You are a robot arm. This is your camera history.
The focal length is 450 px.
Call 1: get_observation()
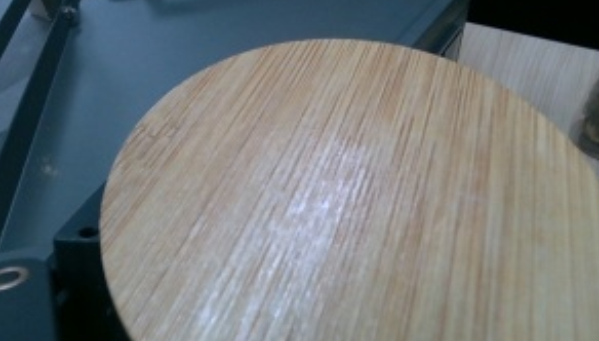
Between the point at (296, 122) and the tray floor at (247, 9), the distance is 11.2 in.
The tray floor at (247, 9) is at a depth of 13.4 in.
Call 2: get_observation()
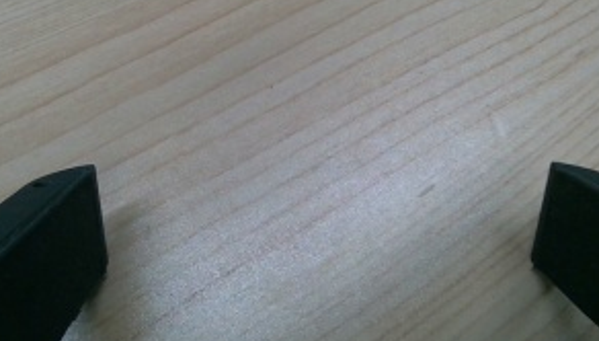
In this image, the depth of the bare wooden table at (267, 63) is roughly 5.3 in.
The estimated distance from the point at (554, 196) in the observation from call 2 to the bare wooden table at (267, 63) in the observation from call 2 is 3.3 in.
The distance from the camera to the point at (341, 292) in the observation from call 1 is 2.4 in.
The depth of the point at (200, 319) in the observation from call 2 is 4.2 in.
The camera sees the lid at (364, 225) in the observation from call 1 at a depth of 2.7 in.
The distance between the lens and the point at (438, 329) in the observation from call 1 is 2.3 in.
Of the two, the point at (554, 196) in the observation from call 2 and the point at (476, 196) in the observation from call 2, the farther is the point at (476, 196) in the observation from call 2.
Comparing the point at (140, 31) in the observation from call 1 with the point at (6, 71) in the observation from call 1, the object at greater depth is the point at (6, 71) in the observation from call 1.
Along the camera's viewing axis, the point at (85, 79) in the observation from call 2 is 5.0 in out.
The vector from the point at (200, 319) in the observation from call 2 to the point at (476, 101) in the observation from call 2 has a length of 3.9 in.
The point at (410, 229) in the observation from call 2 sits 4.8 in from the camera.
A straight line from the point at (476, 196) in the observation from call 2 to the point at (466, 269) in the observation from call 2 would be 0.8 in long.
